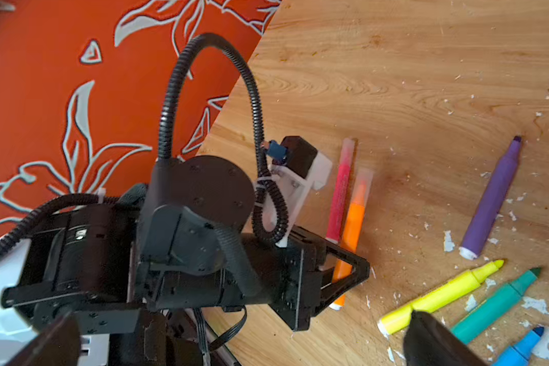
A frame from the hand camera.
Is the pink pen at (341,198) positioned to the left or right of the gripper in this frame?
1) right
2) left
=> 1) right
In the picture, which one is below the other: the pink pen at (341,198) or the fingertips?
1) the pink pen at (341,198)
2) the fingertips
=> 2) the fingertips
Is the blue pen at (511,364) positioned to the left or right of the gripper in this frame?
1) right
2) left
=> 1) right
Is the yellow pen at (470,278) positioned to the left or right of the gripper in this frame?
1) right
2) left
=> 1) right
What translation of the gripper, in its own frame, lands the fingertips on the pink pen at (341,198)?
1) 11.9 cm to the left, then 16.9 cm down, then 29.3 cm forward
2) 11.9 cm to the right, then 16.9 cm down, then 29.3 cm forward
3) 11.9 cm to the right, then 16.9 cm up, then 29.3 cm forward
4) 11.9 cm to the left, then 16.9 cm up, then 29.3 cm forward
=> 2) 11.9 cm to the right, then 16.9 cm down, then 29.3 cm forward
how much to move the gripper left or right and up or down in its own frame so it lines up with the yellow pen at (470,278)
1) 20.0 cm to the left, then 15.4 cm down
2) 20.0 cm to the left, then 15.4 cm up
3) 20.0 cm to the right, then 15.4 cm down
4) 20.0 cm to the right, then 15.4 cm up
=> 3) 20.0 cm to the right, then 15.4 cm down
